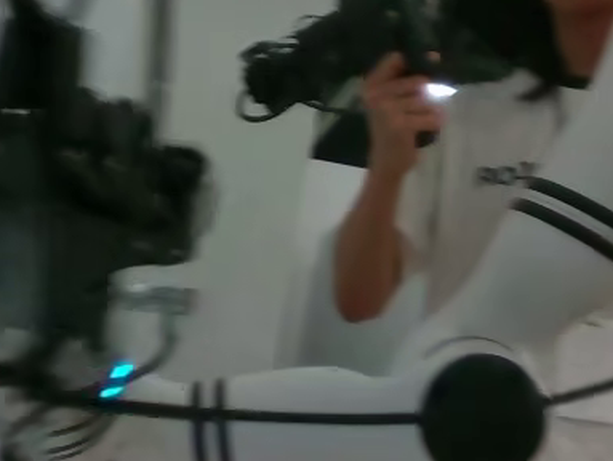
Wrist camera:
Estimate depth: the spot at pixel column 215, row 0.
1.70 metres
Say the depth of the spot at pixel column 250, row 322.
1.69 metres
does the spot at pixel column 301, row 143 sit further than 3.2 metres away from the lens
nope
